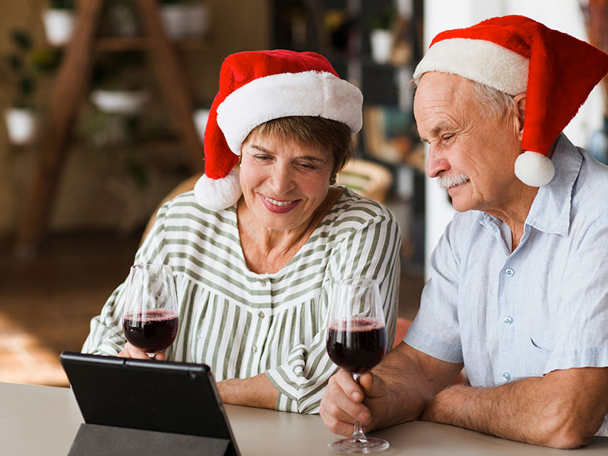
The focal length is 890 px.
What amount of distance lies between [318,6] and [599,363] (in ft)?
17.5

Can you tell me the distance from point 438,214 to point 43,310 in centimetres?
214

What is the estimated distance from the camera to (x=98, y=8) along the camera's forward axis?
18.4 ft

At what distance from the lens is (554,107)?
149 cm

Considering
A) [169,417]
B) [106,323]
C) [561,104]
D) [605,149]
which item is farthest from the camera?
[605,149]

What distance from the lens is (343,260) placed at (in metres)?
1.83

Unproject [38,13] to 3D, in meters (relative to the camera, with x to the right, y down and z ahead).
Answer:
(-1.96, -1.59, 6.66)

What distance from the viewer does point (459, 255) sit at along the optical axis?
1.71m

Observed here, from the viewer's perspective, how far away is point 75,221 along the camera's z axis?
7010 mm

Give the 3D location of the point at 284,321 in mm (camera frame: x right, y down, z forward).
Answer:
(-39, 191, 1822)

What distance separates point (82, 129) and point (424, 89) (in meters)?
5.16

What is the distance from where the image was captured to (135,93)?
6.24m

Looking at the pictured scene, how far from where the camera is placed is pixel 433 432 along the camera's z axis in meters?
1.38

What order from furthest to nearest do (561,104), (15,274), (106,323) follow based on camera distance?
1. (15,274)
2. (106,323)
3. (561,104)

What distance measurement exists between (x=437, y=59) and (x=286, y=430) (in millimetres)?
691

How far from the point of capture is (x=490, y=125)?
1544 mm

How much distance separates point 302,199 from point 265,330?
0.92 feet

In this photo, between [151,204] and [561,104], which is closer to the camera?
[561,104]

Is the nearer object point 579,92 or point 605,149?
point 579,92

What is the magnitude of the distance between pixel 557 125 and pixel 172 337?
0.73 metres

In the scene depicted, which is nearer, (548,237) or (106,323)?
(548,237)

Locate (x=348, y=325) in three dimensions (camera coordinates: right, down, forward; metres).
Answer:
(0.06, 0.14, 1.27)

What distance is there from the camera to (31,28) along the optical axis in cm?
664
